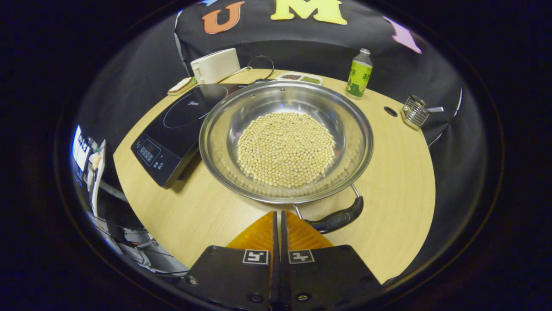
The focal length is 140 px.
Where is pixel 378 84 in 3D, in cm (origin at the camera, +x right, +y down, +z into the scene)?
(49.0, -40.9, 43.4)

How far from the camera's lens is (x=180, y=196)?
0.662 ft

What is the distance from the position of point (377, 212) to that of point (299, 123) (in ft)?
0.78

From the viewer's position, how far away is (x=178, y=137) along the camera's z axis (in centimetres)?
21.6

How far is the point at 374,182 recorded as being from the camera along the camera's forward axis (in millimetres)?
205

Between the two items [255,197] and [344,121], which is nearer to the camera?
[255,197]

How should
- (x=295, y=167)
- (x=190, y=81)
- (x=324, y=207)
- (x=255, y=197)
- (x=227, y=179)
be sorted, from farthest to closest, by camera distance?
(x=190, y=81)
(x=295, y=167)
(x=324, y=207)
(x=227, y=179)
(x=255, y=197)

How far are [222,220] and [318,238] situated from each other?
0.15 meters

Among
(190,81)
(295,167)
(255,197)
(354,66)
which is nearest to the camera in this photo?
(255,197)

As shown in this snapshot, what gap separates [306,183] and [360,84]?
373 mm

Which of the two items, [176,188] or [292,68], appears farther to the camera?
[292,68]

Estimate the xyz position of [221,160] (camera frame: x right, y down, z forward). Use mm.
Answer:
(-82, 3, 195)

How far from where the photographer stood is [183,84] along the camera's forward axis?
1.463 feet

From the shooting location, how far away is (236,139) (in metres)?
0.25

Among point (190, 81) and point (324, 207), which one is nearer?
point (324, 207)

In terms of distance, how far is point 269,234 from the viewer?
0.319 feet

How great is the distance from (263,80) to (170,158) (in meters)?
0.39

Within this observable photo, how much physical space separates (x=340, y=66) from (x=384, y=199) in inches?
25.40

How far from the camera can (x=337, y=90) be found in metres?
0.40

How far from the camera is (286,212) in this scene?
13.8 centimetres

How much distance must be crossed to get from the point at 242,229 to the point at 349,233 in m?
0.16

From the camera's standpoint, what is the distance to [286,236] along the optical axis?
0.308ft

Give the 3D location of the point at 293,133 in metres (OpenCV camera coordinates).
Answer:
(0.031, -0.054, 0.253)
